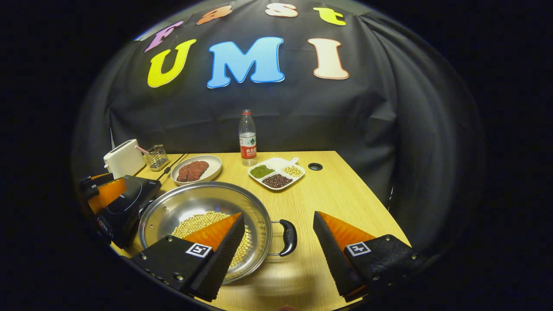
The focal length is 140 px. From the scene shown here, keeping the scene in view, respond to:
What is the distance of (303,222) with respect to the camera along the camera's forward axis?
0.891 feet

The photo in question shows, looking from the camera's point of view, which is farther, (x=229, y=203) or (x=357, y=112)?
(x=357, y=112)

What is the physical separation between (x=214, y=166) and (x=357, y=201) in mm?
508

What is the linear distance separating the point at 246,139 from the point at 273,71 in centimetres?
34.8

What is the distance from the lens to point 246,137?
1.543 ft

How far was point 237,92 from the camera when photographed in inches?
20.08

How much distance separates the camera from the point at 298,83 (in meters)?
0.490

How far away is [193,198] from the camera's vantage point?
10.91 inches

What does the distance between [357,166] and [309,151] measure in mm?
269

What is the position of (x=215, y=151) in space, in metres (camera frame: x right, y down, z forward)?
(-0.305, -0.042, 0.632)

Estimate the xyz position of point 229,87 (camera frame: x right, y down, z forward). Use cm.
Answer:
(-20.6, -34.7, 49.7)

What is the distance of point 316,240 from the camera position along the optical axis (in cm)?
22.2

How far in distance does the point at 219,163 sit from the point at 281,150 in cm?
28.5

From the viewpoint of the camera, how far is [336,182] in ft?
1.320

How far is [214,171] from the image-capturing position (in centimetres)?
46.6

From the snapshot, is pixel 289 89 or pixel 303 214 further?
pixel 289 89

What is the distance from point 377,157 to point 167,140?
112.3cm

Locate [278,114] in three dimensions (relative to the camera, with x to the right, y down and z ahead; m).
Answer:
(0.005, -0.212, 0.558)

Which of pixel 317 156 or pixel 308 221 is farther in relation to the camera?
pixel 317 156

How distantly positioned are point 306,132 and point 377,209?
44.7cm

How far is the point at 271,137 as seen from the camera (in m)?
0.604
